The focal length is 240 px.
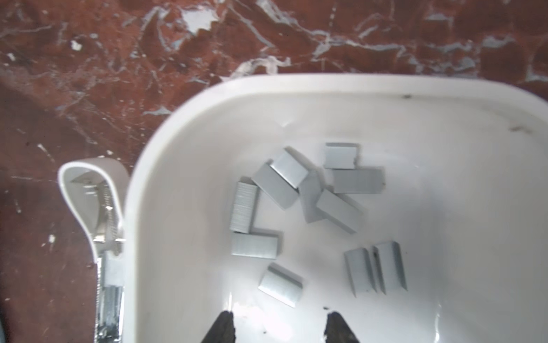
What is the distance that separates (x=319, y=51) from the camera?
0.15 metres

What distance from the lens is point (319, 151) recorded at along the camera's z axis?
0.14m

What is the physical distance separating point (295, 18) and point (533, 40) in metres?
0.14

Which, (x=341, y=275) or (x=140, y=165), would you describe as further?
(x=341, y=275)

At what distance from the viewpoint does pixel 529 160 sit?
0.288ft

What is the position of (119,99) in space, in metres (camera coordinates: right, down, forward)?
(-0.096, -0.041, 0.151)

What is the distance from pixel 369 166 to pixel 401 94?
6.5 cm

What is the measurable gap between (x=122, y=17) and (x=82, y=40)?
0.093 feet

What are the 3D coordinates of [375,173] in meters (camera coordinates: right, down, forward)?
(0.058, 0.002, 0.135)

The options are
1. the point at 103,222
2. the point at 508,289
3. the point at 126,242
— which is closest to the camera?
the point at 126,242

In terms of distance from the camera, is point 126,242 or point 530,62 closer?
point 126,242

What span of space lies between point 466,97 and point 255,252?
0.378 ft

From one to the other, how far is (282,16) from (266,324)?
6.83 inches

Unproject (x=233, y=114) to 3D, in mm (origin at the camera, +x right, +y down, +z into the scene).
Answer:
(-16, -20, 94)

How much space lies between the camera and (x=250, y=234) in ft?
0.45

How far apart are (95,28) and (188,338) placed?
0.579 ft

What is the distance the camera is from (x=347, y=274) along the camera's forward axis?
0.452 feet

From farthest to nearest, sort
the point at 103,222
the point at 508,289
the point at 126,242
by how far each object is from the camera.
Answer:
the point at 103,222
the point at 508,289
the point at 126,242

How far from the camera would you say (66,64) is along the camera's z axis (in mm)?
153

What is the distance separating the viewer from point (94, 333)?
0.15 meters

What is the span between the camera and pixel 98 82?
0.15 metres

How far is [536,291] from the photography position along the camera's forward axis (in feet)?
0.30
